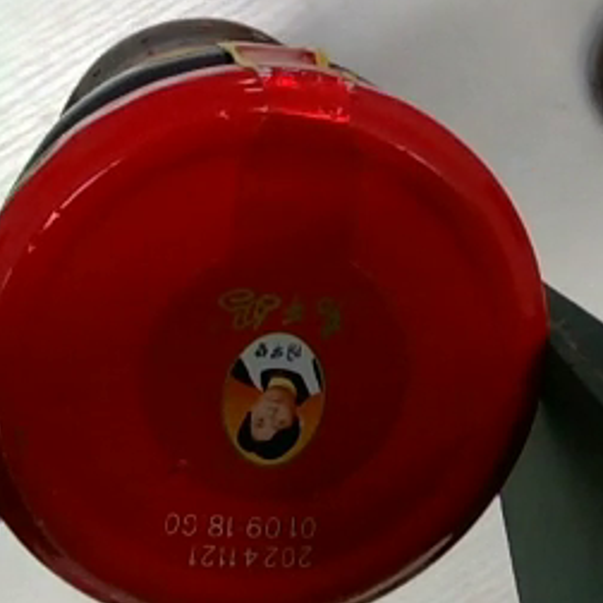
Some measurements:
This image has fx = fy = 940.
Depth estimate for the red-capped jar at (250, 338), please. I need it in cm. 9.9 centimeters
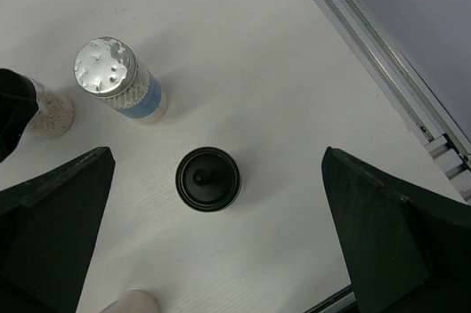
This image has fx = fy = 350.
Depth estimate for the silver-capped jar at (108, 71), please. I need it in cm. 32.2 centimeters
